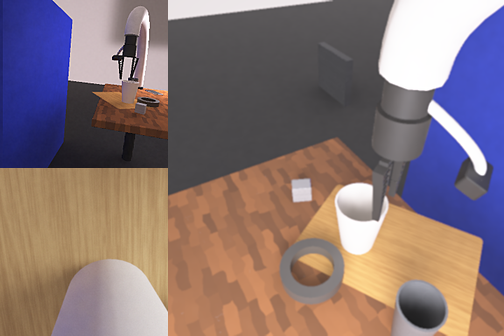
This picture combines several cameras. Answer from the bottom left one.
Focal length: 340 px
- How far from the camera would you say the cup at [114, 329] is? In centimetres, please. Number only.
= 15.2
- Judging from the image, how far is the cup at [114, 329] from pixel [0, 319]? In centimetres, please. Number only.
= 13.9
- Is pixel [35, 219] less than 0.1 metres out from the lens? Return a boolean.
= False
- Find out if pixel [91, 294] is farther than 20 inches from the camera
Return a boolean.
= False
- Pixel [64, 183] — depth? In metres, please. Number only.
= 0.220
